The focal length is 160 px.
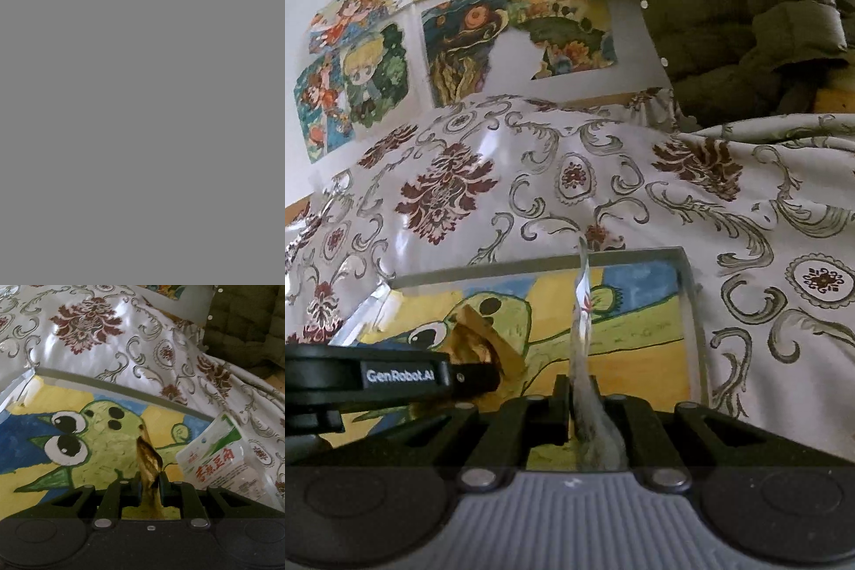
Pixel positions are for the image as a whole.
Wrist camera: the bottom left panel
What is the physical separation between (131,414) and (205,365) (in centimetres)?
31.9

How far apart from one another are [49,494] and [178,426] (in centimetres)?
21.9

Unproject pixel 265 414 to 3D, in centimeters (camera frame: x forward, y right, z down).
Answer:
(33.7, 31.5, -3.7)

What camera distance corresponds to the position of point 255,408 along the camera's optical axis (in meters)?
0.359

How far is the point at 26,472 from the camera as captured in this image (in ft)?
0.469

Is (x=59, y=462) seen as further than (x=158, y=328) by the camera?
No

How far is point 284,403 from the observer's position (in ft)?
1.070

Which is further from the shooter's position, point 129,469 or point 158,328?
point 158,328

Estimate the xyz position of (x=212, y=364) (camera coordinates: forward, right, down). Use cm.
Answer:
(46.4, 22.0, -20.6)

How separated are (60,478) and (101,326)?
0.306 m

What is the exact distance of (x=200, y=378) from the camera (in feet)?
1.206

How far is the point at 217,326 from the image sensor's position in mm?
501

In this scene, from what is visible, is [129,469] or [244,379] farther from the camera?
[244,379]

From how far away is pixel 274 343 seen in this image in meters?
0.332

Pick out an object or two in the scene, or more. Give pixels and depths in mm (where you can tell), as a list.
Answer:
- clear tray (105, 383)
- olive quilted jacket (259, 324): 375 mm
- glossy floral tablecloth (105, 335): 297 mm
- crumpled gold snack wrapper (147, 458): 151 mm

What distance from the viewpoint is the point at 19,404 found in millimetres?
189

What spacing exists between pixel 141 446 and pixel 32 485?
0.408 feet

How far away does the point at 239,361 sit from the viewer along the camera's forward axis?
47.0 centimetres
